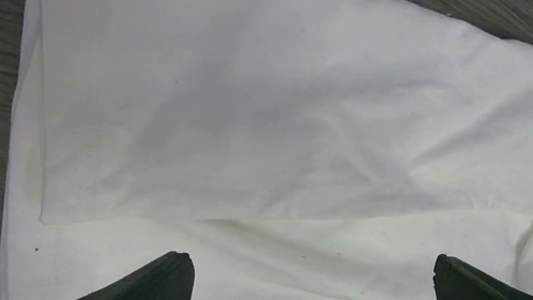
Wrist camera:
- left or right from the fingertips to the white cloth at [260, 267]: left
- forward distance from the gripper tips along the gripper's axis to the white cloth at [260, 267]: 5.9 cm
